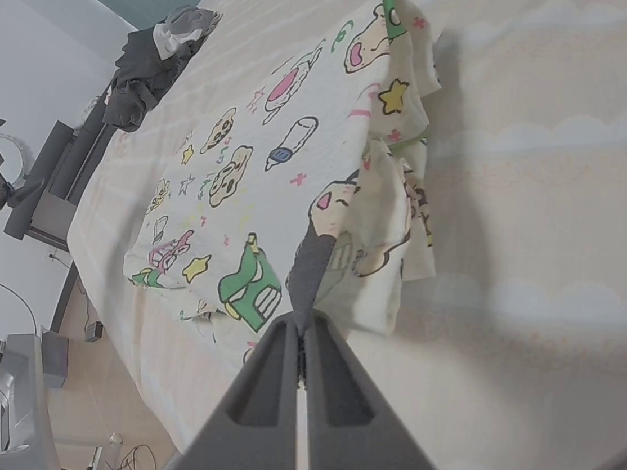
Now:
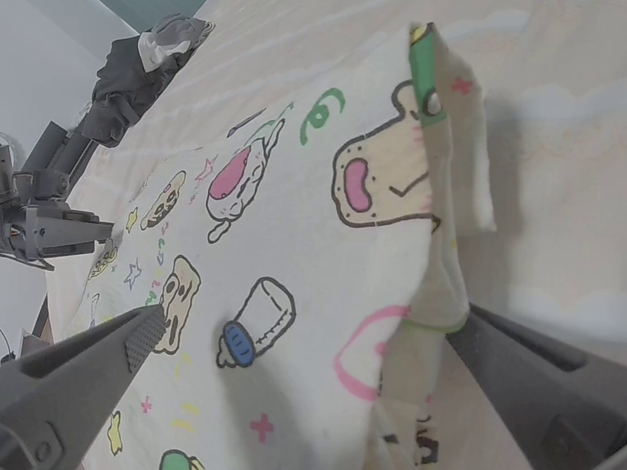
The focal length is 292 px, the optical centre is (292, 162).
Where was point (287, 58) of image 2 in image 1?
[301, 31]
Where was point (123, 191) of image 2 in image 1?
[157, 158]
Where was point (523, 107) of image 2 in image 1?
[463, 37]
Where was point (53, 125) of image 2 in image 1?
[60, 124]
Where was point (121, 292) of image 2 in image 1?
[188, 204]
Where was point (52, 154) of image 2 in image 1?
[60, 153]
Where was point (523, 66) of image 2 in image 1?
[464, 15]
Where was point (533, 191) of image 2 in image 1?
[468, 79]
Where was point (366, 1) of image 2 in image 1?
out of view
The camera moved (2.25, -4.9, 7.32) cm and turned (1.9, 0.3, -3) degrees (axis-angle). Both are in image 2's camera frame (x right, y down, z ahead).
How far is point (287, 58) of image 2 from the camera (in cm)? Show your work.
In image 1: (301, 31)
Lens distortion: too large to triangulate
Depth by eye ≈ 27.7 cm
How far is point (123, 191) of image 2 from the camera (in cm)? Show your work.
In image 1: (157, 158)
Lens distortion: too large to triangulate
Depth by eye ≈ 42.6 cm
